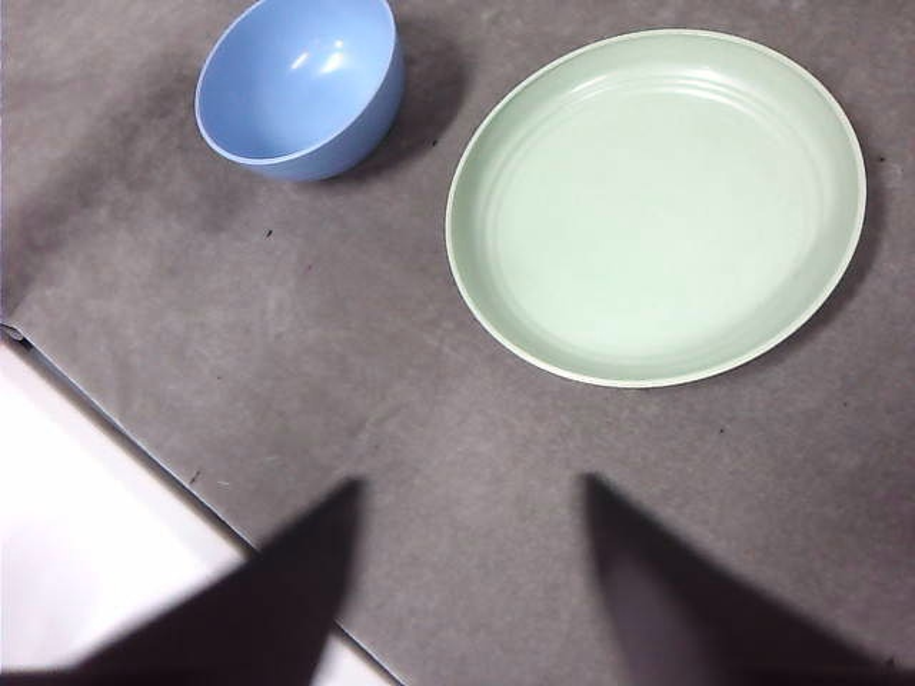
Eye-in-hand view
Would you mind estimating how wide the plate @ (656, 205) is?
0.198 meters

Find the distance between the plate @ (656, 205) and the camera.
0.342 meters

